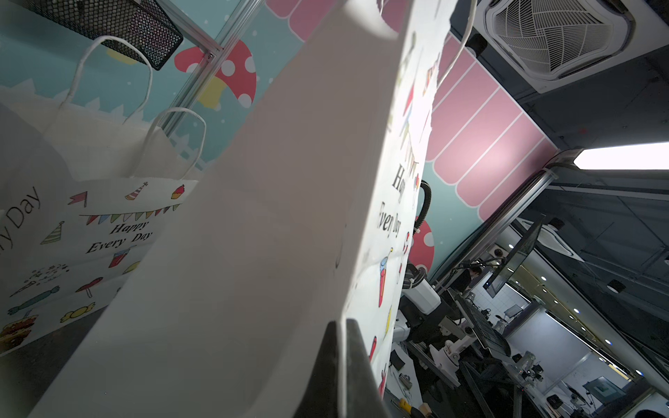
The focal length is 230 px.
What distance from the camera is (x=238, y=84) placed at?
76.8 centimetres

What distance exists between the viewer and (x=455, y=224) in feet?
2.556

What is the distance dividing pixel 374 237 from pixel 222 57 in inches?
34.74

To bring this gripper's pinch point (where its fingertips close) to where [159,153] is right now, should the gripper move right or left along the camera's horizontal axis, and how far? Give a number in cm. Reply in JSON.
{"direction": "left", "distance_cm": 31.1}

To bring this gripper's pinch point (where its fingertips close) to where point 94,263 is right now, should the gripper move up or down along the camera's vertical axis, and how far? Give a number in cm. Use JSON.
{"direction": "down", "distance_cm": 2.5}

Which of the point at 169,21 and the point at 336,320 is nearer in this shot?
the point at 336,320

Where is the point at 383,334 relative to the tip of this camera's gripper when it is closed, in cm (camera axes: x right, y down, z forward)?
(2.8, 2.5, 4.7)

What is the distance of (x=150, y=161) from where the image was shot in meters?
0.408

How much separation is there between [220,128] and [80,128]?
49.4 centimetres

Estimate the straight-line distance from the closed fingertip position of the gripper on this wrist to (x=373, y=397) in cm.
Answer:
3.6

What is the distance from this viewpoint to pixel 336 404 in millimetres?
61

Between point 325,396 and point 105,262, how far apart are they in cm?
42.0

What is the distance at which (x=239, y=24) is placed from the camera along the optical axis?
0.727m

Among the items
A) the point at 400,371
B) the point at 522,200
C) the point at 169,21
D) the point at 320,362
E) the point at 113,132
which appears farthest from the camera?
the point at 400,371

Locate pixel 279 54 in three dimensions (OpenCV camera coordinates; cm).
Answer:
(-18.5, -44.4, 74.9)

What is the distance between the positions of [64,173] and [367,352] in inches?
12.44

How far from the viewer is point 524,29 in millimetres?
1795

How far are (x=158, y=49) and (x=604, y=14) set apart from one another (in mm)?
2261

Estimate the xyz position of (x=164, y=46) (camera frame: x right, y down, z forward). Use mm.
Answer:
(-323, -272, 434)

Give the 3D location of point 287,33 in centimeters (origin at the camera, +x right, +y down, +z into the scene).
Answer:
(-15.8, -50.1, 73.9)

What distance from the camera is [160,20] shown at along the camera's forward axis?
38.8cm

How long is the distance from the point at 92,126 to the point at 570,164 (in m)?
1.045

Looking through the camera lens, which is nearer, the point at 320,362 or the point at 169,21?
the point at 320,362

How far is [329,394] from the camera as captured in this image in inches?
2.46

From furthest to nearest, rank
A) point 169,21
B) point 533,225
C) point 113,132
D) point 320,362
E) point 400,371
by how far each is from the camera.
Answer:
1. point 400,371
2. point 533,225
3. point 169,21
4. point 113,132
5. point 320,362

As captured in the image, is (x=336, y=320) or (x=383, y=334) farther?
(x=383, y=334)

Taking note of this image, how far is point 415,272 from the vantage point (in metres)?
0.463
